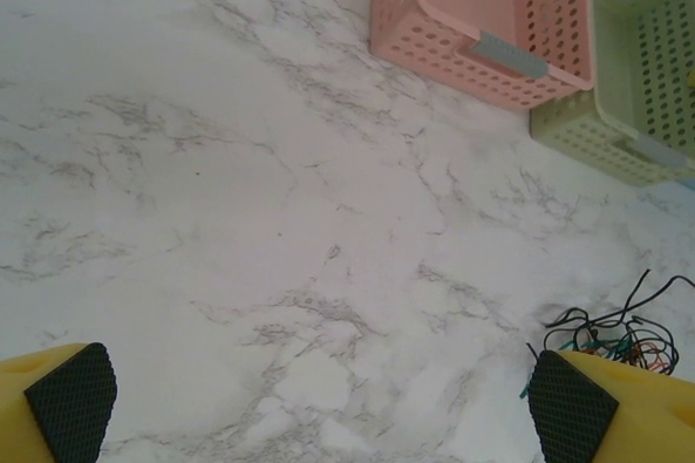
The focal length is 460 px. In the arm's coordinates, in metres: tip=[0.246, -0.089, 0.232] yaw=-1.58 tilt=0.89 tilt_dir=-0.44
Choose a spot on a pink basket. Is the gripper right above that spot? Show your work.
Pink basket: pixel (464, 43)
Going straight down, the gripper lands at: (164, 361)
Offset right in the image ≈ 0.210 m
Offset up in the image ≈ 0.262 m
Image right, in the arm's axes = (cos(yaw), sin(yaw)) = (cos(-1.58), sin(-1.58)) = (-0.009, -1.000)
Image up, in the arm's axes = (-sin(yaw), cos(yaw)) = (1.000, -0.009)
Move = offset right × image right + offset up × image up = 0.210 × (-0.009, -1.000) + 0.262 × (1.000, -0.009) = (0.260, -0.212) m
New position = tip + move = (0.246, -0.089) + (0.260, -0.212) = (0.506, -0.301) m
Length of the move = √(0.260² + (-0.212)²) = 0.335 m
Lined up (within 0.02 m)? 0.335 ≥ 0.02, so no
